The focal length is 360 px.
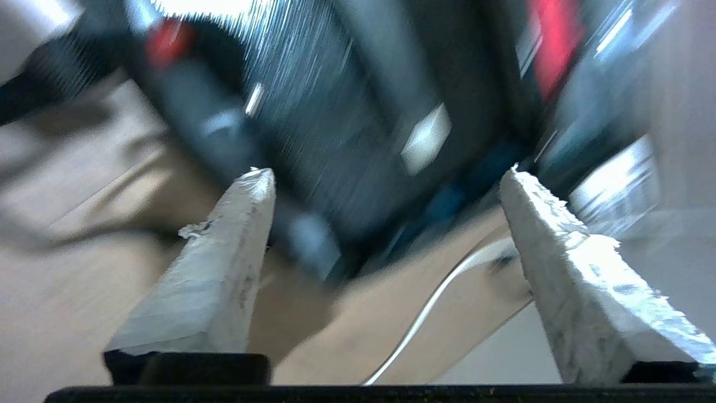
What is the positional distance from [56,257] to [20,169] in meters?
0.088

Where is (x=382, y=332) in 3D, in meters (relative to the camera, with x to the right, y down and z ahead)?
(0.036, 0.204, 0.567)

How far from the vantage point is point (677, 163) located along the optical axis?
0.530m

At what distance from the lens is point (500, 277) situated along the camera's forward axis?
0.631m

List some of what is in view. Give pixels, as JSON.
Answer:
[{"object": "blurred case", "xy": [335, 129]}]

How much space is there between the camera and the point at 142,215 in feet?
1.148

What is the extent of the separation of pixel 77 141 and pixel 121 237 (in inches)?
3.89

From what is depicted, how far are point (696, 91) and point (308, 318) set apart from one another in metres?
0.570

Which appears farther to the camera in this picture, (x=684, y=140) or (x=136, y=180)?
(x=684, y=140)

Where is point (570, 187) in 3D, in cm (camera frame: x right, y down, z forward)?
(27.7, -2.1, 47.2)

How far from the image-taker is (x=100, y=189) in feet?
1.071

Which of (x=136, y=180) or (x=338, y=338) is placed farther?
(x=338, y=338)

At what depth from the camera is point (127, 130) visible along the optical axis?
31.4cm

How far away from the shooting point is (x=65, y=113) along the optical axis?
0.960 feet

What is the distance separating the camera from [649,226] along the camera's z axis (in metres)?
0.655

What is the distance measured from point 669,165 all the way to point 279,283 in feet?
1.964

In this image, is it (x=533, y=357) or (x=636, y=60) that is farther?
(x=533, y=357)

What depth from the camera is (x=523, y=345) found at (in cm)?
65.3
